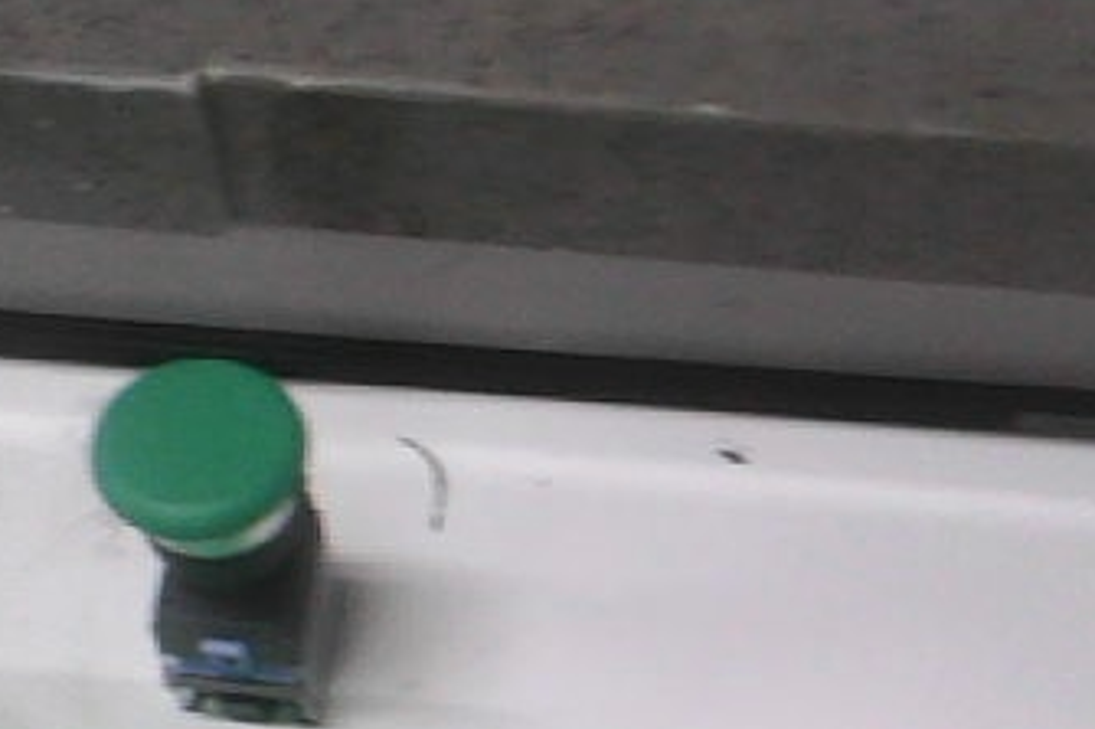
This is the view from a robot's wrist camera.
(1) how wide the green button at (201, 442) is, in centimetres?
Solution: About 3.5 centimetres across.
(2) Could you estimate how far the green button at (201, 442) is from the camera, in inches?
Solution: 10.9 inches.
